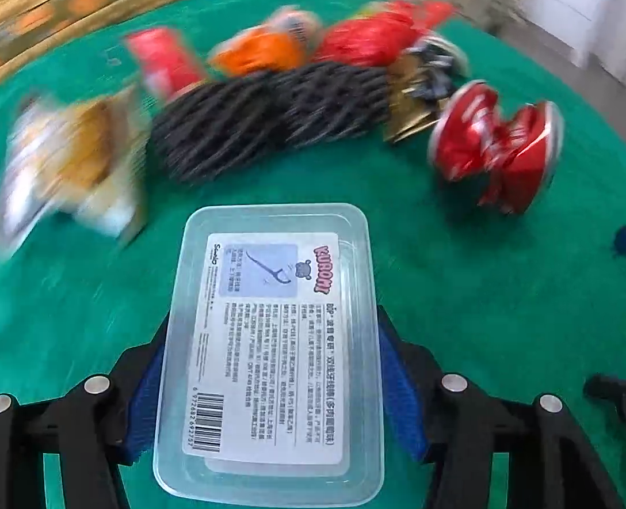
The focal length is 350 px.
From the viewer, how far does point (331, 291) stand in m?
0.10

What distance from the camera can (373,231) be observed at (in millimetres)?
156

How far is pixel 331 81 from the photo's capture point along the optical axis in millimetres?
158

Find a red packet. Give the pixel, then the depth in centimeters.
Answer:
(163, 64), 18.9 centimeters

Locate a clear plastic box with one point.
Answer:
(273, 283)

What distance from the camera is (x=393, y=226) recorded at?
15.8 cm

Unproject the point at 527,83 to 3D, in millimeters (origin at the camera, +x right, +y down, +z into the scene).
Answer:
(197, -146, 246)

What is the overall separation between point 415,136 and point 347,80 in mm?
56

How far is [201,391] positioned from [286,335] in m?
0.03

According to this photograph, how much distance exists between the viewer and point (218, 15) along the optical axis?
27.9cm

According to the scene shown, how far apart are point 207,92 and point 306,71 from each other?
5.0 centimetres

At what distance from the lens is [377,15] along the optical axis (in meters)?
0.20

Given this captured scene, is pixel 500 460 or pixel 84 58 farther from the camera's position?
pixel 84 58

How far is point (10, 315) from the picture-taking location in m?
0.12

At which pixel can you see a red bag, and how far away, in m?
(370, 41), 0.192 m

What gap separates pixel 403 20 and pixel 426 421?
238 mm

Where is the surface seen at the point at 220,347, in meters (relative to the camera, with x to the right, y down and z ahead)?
(-0.024, 0.024, 0.087)

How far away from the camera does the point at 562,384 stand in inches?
4.70

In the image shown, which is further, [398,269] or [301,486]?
[398,269]

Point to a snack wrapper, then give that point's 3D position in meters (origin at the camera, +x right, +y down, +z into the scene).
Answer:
[71,167], at (-0.106, -0.037, 0.126)

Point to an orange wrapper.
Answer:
[267, 46]
